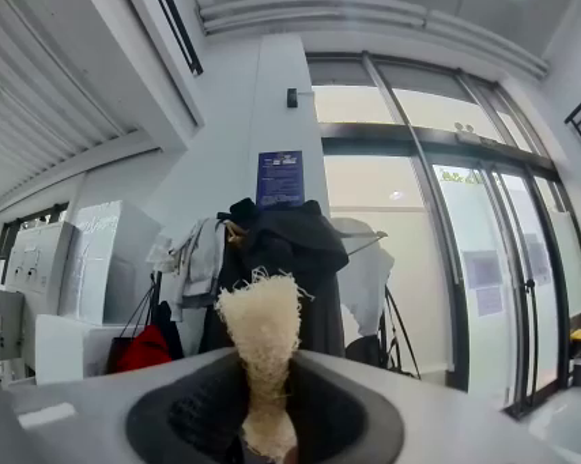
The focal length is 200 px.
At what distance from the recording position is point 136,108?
1.092 metres

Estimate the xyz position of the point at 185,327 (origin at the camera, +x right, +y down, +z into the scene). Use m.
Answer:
(-0.505, 0.461, 0.851)

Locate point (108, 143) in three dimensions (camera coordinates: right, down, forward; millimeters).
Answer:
(-1826, -950, 1549)

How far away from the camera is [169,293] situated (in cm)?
86.6

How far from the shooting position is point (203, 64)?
2122 millimetres

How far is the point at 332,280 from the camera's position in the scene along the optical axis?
70.5 centimetres

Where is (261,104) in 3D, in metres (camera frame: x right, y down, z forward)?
(-0.235, -1.144, 1.663)

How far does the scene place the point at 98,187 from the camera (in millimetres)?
1465

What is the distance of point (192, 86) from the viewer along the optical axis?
1.370 metres

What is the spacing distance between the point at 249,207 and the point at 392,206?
51.52 inches

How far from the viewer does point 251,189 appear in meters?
1.312

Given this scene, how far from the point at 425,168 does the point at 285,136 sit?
129.4 cm

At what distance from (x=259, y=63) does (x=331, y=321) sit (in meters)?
2.671

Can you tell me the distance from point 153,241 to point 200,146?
862 mm

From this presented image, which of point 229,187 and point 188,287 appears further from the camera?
point 229,187

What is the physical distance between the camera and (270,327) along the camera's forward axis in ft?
0.267

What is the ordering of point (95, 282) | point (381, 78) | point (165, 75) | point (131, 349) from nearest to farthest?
point (131, 349) → point (95, 282) → point (165, 75) → point (381, 78)

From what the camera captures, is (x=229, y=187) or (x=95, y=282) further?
(x=229, y=187)

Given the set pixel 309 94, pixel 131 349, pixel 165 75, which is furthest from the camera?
pixel 309 94

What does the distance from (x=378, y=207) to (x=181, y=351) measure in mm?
1703

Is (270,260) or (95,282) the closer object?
(270,260)

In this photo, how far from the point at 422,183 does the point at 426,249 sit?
63.7 cm

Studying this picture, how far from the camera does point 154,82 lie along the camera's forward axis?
103.5cm
